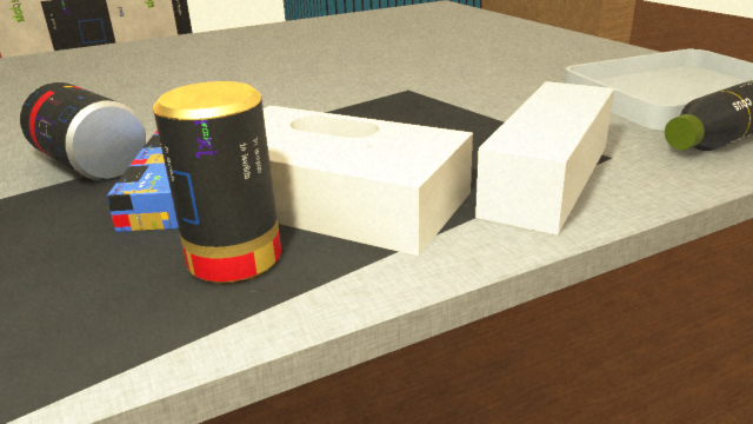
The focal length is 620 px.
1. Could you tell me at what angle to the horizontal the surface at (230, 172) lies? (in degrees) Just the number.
90
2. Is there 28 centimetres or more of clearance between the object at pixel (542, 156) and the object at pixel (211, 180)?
nope
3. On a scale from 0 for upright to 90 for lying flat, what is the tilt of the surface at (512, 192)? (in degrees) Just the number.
0
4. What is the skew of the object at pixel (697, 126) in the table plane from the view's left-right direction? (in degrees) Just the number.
34
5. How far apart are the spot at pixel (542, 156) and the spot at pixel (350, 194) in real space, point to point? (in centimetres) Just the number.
14
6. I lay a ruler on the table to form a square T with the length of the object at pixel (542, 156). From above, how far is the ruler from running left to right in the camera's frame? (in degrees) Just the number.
30
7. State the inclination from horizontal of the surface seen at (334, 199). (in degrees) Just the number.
90
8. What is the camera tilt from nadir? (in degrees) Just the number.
62
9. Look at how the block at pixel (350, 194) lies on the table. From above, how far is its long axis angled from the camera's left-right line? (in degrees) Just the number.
27
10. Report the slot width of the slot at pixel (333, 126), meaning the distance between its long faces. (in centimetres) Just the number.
4
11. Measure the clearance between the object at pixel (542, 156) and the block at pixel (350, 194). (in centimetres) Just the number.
2
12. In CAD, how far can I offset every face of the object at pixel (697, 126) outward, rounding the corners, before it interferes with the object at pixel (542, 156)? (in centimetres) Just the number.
5
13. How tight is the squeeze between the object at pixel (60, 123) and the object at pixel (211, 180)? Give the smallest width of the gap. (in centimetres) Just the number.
17
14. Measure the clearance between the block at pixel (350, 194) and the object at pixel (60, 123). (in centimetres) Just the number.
10
